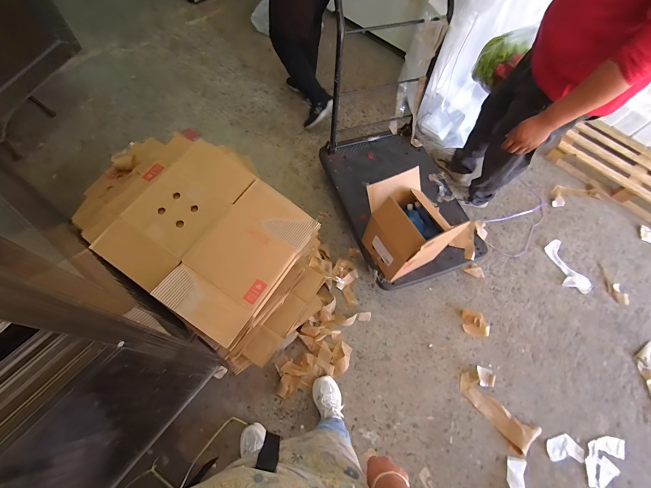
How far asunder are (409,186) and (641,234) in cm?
161.3

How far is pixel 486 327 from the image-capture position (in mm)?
1385

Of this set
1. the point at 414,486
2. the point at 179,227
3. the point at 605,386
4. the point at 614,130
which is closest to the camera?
the point at 179,227

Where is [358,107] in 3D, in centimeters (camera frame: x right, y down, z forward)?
(21.7, -89.8, 192.1)

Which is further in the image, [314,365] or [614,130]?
[614,130]

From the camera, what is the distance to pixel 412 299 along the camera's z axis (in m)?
1.451

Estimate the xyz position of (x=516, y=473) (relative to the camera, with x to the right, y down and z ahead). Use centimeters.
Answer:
(75.2, 90.4, 115.1)

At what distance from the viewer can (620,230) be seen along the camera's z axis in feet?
5.594

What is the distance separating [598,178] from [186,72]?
8.774 ft

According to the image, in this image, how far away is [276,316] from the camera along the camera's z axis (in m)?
1.044

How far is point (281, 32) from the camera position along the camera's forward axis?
1.475 metres

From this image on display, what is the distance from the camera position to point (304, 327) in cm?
131.3

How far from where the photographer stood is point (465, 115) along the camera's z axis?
1.784 meters

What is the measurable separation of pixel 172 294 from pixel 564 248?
1.954 m

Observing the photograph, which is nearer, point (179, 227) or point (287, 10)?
point (179, 227)

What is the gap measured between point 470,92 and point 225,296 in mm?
1788

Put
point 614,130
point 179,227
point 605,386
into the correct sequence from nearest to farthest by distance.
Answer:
1. point 179,227
2. point 605,386
3. point 614,130

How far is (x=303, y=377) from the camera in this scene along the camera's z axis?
1235mm

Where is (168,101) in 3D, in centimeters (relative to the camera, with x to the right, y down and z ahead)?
(-88.9, -80.5, 165.6)

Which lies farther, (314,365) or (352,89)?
(352,89)

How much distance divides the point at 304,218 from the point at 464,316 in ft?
3.196

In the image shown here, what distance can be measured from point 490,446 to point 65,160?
2.368 m

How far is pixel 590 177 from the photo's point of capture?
1.809 meters
